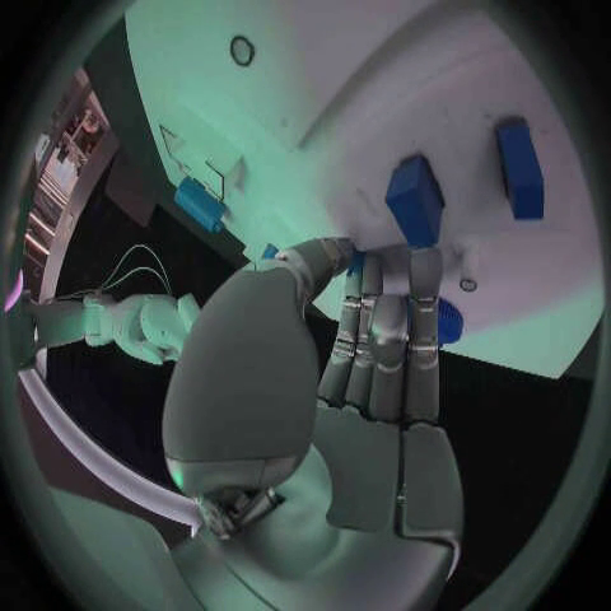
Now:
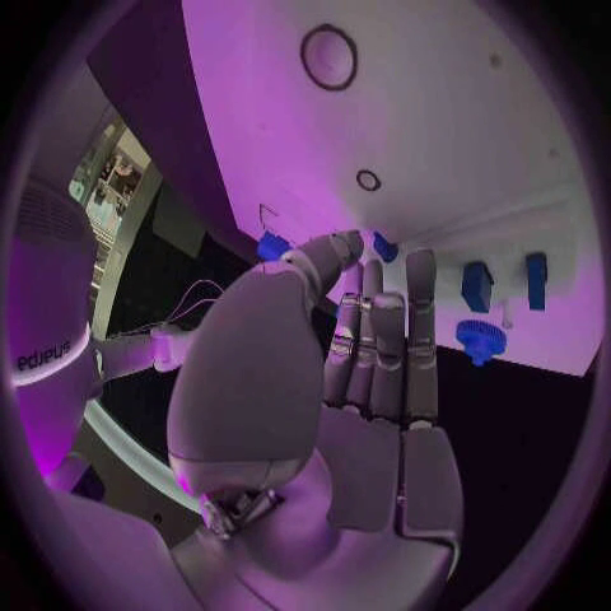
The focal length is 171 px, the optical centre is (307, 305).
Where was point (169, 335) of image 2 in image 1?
[101, 305]
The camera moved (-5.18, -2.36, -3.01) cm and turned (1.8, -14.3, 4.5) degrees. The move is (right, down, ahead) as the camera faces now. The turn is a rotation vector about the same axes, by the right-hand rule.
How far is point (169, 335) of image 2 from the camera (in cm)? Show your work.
Same point in image 1: (101, 305)
Lens distortion: too large to triangulate
Depth ≈ 39.1 cm
